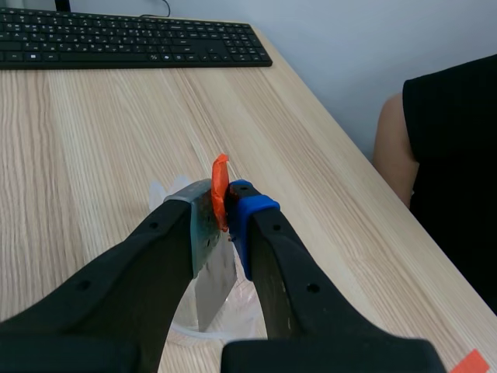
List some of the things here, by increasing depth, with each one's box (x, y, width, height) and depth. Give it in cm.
- clear plastic cup: [149, 176, 113, 170]; 26.0 cm
- black keyboard: [0, 8, 272, 61]; 39.1 cm

